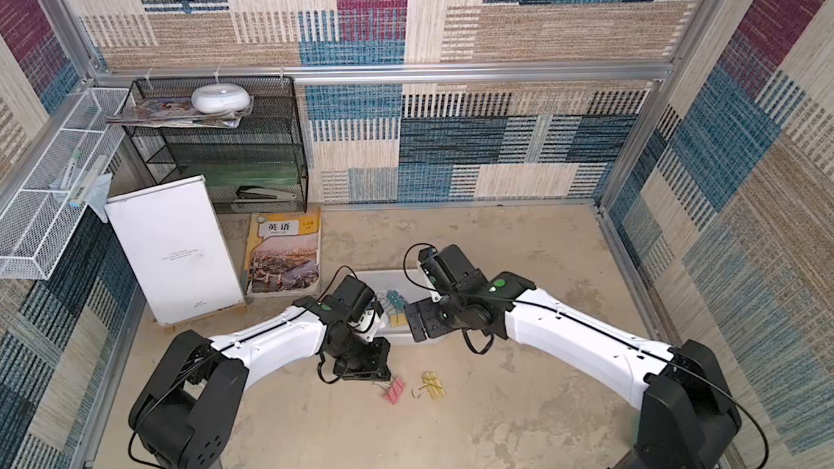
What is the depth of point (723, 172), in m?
0.855
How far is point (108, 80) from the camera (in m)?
0.942
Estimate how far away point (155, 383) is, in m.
0.496
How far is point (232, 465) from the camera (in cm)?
83.0
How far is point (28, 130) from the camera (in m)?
0.789
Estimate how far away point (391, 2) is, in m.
0.864
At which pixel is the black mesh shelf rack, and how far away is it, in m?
(255, 166), 1.115 m
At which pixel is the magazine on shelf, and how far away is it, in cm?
(180, 112), 91.7 cm
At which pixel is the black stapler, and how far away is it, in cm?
(248, 191), 112.4 cm
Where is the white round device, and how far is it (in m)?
(221, 99), 0.877 m
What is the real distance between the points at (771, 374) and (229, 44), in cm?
113.7
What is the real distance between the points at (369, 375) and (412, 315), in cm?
13.1
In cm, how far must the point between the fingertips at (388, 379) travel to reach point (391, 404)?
5.0
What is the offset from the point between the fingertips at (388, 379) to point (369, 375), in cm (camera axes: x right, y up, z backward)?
-3.6, 2.6, 7.3
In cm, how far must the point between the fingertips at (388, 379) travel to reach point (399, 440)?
11.4
